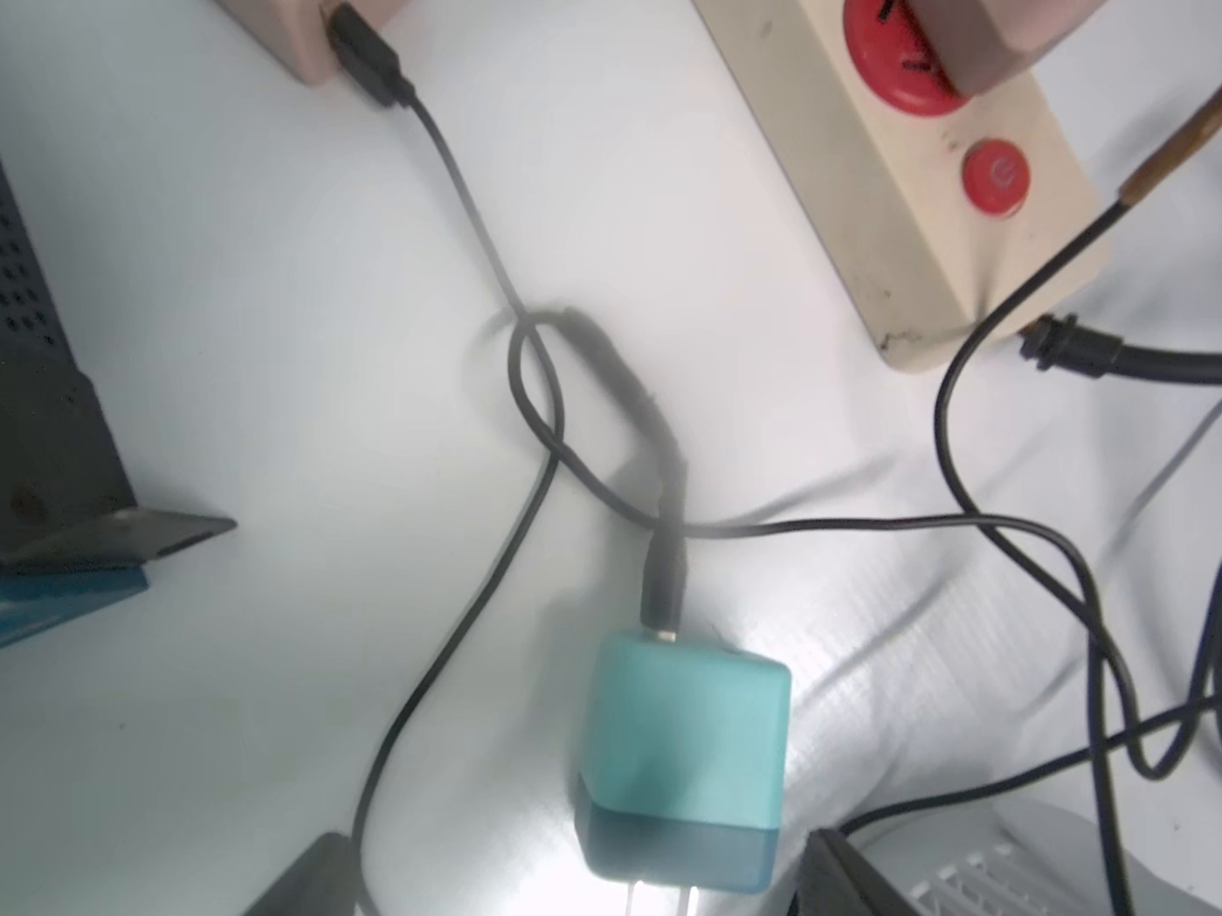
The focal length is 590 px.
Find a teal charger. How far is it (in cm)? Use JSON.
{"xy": [684, 747], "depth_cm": 12.3}
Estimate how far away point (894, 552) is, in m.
0.159
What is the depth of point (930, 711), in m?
0.159
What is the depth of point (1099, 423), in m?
0.170
